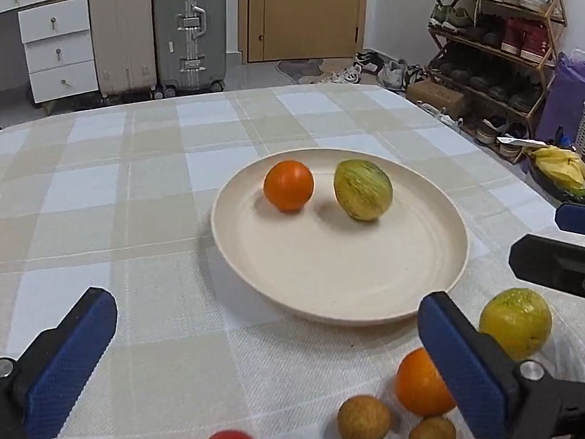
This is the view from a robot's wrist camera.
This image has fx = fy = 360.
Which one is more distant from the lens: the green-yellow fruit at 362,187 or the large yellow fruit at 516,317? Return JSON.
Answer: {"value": "green-yellow fruit"}
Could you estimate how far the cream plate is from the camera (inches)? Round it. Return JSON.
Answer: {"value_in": 12}
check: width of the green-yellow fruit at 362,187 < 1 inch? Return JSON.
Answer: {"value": false}
